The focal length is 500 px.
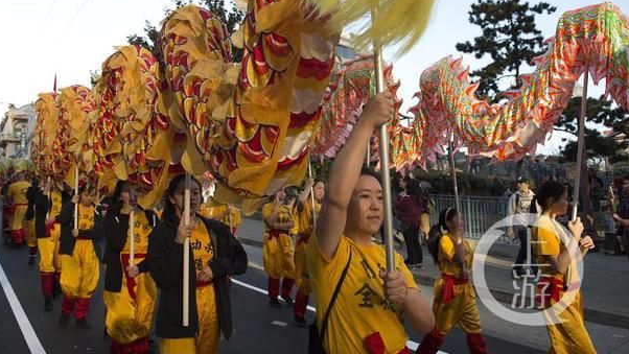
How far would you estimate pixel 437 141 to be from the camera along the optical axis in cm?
372

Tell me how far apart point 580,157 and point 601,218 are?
28.7 feet

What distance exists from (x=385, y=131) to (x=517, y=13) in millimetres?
15195

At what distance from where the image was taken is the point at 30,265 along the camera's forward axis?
953cm

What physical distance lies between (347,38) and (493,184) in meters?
12.9

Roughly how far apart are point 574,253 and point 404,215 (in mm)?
5726

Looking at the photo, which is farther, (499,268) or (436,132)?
(499,268)

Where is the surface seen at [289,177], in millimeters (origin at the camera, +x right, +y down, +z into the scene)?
(-115, 0, 2339)

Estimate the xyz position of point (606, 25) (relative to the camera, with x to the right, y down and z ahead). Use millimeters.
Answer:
(1521, -789, 2614)

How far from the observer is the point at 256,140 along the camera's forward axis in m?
2.13

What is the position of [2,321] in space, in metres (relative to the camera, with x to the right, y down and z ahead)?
(-3.62, 1.67, 5.81)

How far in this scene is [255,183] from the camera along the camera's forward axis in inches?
87.0

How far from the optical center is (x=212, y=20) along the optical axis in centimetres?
324

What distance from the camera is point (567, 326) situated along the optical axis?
338 cm

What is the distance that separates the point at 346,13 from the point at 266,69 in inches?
20.3

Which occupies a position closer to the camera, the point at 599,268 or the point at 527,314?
the point at 527,314

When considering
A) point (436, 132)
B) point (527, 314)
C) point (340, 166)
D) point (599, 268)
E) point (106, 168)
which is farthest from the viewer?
point (599, 268)

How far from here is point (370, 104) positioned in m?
1.77

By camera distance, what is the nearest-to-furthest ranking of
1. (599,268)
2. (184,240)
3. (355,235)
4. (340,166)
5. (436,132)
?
(340,166) → (355,235) → (184,240) → (436,132) → (599,268)

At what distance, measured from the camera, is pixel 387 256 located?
182 centimetres

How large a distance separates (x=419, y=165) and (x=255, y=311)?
3.30 meters

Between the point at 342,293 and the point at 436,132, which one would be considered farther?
the point at 436,132

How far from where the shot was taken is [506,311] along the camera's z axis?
619 centimetres
